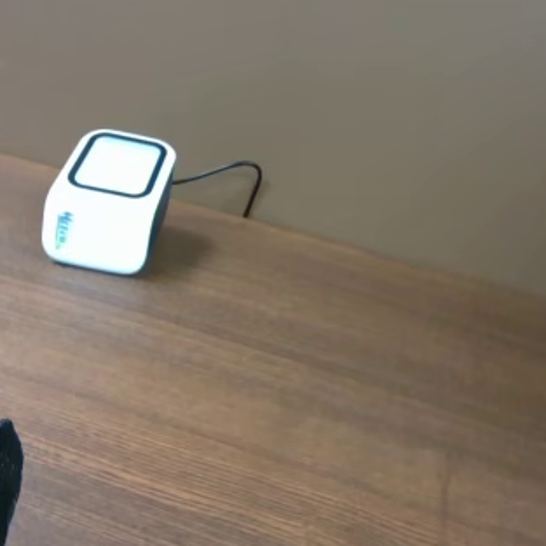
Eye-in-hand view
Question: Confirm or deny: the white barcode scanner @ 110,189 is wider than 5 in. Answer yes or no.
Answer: no

